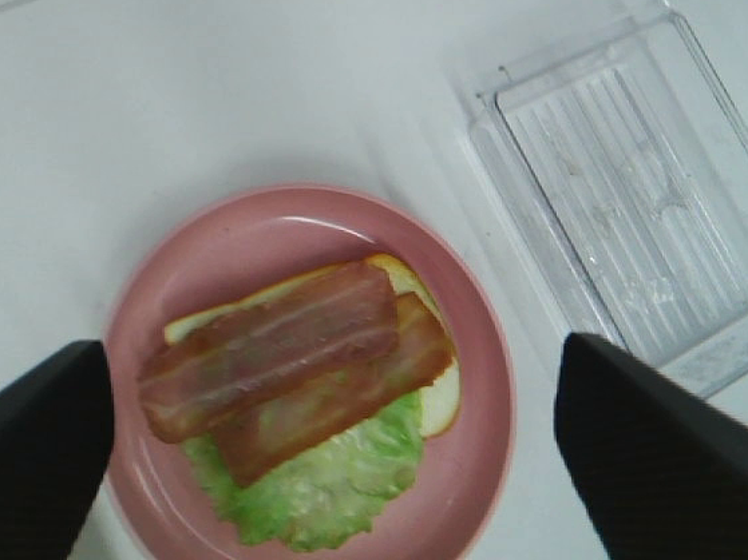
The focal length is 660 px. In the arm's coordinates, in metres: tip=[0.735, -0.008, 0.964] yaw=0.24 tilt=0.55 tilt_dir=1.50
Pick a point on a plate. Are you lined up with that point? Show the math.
Plate: pixel (260, 238)
Where the gripper would land: (245, 341)
Error right in the picture ≈ 0.008 m
Error up in the picture ≈ 0.054 m
Picture right, in the arm's axes = (cos(yaw), sin(yaw)) = (cos(0.24), sin(0.24)) = (0.971, 0.238)
Picture up, in the arm's axes = (-sin(yaw), cos(yaw)) = (-0.238, 0.971)
Move = error right × picture right + error up × picture up = 0.008 × (0.971, 0.238) + 0.054 × (-0.238, 0.971) = (-0.005, 0.054) m
New position = tip + move = (0.735, -0.008) + (-0.005, 0.054) = (0.730, 0.046) m
Length of the move = √((-0.005)² + 0.054²) = 0.054 m
Lined up (within 0.02 m)? 0.054 ≥ 0.02, so no
